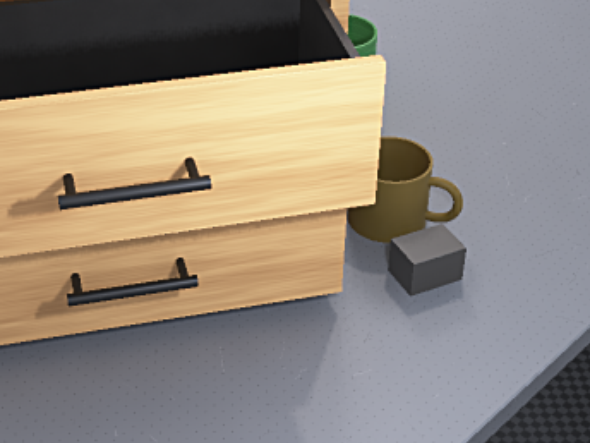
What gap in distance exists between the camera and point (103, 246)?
1035 millimetres

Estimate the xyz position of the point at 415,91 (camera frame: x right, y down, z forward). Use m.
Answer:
(0.147, -0.158, 1.465)

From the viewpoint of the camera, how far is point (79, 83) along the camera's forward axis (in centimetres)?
109.0

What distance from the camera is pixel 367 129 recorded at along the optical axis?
0.94 metres

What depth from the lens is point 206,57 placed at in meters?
1.11

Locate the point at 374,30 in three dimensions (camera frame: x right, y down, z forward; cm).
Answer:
(9.1, -22.0, 137.9)

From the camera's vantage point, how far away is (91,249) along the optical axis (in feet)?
3.39

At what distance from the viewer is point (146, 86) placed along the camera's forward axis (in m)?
0.88

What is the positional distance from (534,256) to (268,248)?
0.979ft

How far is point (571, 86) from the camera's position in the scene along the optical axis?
1482 millimetres

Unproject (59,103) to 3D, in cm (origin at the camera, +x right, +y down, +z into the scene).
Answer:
(-17.0, -8.5, 85.8)

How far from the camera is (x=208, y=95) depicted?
887mm

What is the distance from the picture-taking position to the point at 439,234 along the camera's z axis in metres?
1.18
